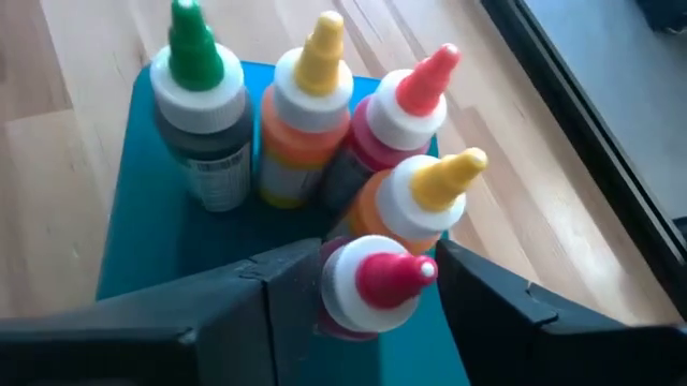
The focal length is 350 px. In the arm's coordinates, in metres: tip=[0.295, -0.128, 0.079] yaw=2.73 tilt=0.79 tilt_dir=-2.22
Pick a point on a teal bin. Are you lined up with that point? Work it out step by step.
Teal bin: pixel (204, 234)
Where the gripper would land if lowered straight down: (384, 253)
Error right in the image ~ -0.069 m
Error up in the image ~ 0.026 m
Image right, in the arm's axes = (cos(yaw), sin(yaw)) = (cos(2.73), sin(2.73)) = (-0.916, 0.400)
Image up, in the arm's axes = (-sin(yaw), cos(yaw)) = (-0.400, -0.916)
Move = error right * image right + error up * image up = -0.069 * (-0.916, 0.400) + 0.026 * (-0.400, -0.916) = (0.053, -0.051) m
New position = tip + move = (0.295, -0.128) + (0.053, -0.051) = (0.348, -0.179) m
Distance to move = sqrt(0.053**2 + (-0.051)**2) = 0.074 m
Lined up (within 0.02 m)? 0.074 >= 0.02, so no
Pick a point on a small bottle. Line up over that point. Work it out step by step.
Small bottle: pixel (306, 98)
Where the gripper would land if lowered straight down: (384, 253)
Error right in the image ~ -0.028 m
Error up in the image ~ 0.049 m
Image right, in the arm's axes = (cos(yaw), sin(yaw)) = (cos(2.73), sin(2.73)) = (-0.916, 0.400)
Image up, in the arm's axes = (-sin(yaw), cos(yaw)) = (-0.400, -0.916)
Move = error right * image right + error up * image up = -0.028 * (-0.916, 0.400) + 0.049 * (-0.400, -0.916) = (0.006, -0.056) m
New position = tip + move = (0.295, -0.128) + (0.006, -0.056) = (0.301, -0.184) m
Distance to move = sqrt(0.006**2 + (-0.056)**2) = 0.056 m
Already lined up (within 0.02 m)? 0.056 >= 0.02, so no
